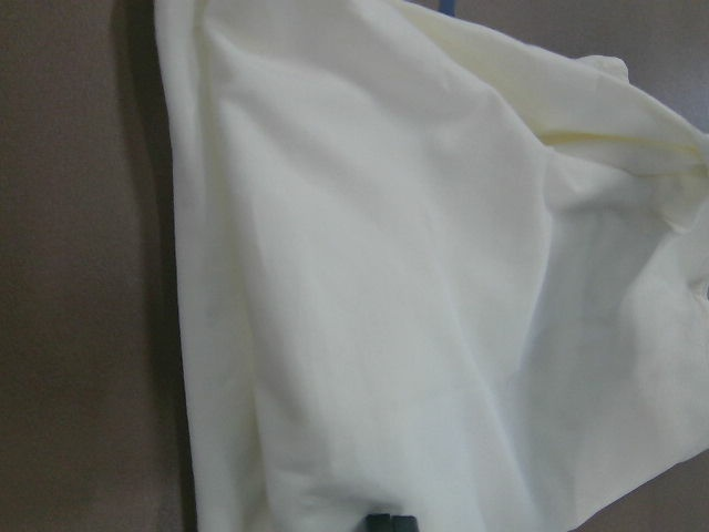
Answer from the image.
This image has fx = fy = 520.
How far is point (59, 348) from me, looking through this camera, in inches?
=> 5.2 inches.
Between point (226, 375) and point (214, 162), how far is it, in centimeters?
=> 6.3 centimeters.
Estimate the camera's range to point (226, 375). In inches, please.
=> 6.1 inches.
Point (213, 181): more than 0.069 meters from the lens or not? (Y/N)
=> Y.
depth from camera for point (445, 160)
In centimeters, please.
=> 21.3 centimeters.
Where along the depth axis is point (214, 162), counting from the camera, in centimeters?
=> 15.2 centimeters.
